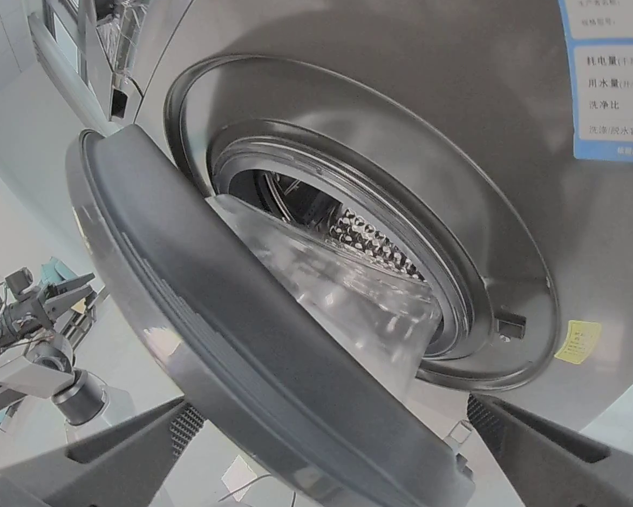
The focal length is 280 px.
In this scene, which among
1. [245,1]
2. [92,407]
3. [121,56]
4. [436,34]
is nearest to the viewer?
[436,34]

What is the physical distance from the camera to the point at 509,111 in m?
0.064

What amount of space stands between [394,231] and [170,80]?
177 millimetres

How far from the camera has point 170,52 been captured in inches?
5.29

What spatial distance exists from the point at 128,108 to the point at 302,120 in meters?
0.250

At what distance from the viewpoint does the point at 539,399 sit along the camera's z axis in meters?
0.175

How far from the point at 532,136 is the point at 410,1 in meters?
0.051

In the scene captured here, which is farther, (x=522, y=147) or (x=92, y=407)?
(x=92, y=407)

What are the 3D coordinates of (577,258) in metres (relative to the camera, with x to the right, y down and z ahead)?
(0.096, 0.002, 0.080)

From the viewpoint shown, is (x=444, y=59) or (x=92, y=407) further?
(x=92, y=407)

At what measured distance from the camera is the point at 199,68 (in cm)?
13.5

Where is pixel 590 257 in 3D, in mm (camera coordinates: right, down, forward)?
(99, 1, 75)

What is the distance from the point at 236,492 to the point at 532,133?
0.888 metres

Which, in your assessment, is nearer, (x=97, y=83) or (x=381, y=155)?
(x=381, y=155)

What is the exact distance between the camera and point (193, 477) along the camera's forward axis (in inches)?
26.62

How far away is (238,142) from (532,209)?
0.179 meters

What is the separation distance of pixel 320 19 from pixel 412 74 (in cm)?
3.6

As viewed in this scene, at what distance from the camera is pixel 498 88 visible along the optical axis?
2.41 inches

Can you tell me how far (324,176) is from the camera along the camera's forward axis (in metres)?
0.156

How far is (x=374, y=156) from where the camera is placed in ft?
0.393

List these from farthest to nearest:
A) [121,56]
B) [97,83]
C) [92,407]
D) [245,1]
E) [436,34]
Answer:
1. [92,407]
2. [97,83]
3. [121,56]
4. [245,1]
5. [436,34]

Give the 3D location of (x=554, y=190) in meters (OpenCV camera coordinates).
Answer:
(0.075, -0.020, 0.070)

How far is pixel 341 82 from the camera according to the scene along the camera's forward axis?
0.311 feet
